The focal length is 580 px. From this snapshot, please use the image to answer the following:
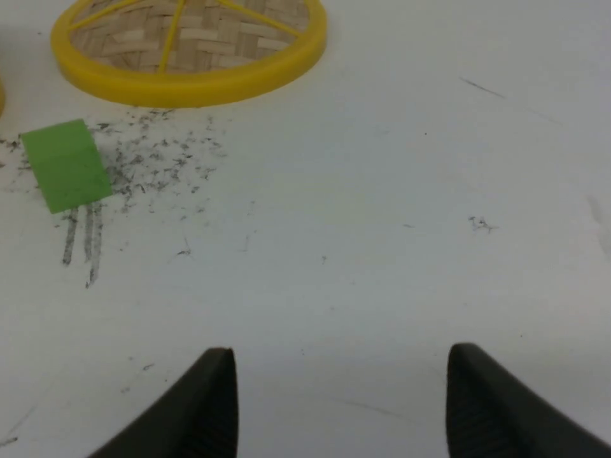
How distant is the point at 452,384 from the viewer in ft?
0.363

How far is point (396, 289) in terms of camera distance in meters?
0.282

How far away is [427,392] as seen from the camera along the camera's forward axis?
0.239 m

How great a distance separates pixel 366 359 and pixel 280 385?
0.129 feet

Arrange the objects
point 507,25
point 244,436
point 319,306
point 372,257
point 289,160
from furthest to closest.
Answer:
point 507,25, point 289,160, point 372,257, point 319,306, point 244,436

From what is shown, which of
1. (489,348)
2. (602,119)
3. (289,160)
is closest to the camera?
(489,348)

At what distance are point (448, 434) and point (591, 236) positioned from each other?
231mm

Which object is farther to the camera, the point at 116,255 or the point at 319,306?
the point at 116,255

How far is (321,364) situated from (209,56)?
10.30 inches

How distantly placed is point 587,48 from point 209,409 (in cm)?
48.0

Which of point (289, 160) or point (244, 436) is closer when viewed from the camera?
point (244, 436)

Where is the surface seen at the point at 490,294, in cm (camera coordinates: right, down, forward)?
(9.0, 3.2, 27.8)

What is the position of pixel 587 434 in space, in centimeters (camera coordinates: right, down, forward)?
(4.0, 2.9, 8.1)

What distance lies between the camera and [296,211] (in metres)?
0.327

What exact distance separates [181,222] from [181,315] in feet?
0.217

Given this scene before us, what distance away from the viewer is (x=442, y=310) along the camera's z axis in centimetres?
27.1

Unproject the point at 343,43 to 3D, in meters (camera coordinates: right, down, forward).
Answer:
(0.031, -0.154, 0.482)

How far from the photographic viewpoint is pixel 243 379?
0.246 m

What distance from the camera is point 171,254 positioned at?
304 mm

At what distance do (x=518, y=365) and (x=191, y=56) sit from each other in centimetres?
30.4

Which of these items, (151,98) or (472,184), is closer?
(472,184)

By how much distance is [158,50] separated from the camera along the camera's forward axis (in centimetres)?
42.4

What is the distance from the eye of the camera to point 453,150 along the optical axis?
36.7 centimetres
